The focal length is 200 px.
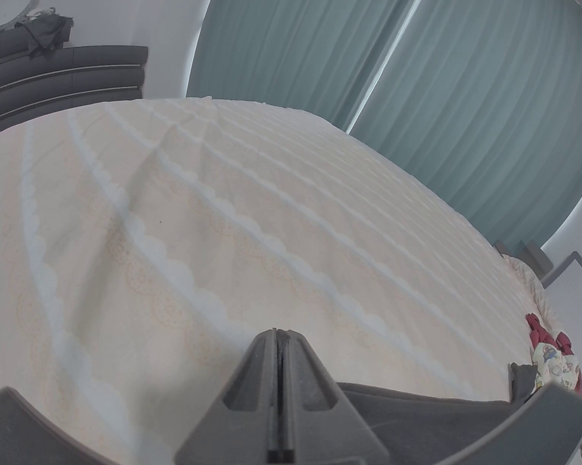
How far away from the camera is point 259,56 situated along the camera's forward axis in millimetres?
1169

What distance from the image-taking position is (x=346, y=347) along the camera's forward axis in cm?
12.6

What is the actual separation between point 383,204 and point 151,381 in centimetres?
41.1

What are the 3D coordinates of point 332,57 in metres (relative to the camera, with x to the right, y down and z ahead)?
(0.289, -1.147, 1.015)

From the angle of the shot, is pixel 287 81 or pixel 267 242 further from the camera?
pixel 287 81

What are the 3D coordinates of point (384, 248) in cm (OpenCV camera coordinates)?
(12.2, 2.1, 24.5)

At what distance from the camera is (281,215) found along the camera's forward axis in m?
0.20

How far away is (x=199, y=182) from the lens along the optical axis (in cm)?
18.8

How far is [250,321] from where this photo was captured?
0.373 ft

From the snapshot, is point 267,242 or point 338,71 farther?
point 338,71

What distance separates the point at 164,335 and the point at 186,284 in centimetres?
3.5

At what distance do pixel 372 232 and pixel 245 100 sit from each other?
5.440 feet

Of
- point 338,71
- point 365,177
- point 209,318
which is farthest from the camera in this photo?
point 338,71

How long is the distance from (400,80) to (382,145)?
0.44 metres

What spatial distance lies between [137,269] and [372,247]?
237mm

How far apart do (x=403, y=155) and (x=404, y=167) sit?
0.08 m

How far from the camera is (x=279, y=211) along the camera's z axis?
208 millimetres

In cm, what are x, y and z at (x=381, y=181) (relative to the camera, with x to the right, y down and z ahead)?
(24.4, -13.9, 50.0)

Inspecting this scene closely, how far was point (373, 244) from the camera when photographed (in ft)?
0.79

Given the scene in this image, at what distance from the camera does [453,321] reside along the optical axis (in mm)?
199

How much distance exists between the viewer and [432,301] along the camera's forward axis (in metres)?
0.21

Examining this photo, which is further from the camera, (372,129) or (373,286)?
(372,129)

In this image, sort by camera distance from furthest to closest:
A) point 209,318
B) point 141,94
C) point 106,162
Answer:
1. point 141,94
2. point 106,162
3. point 209,318
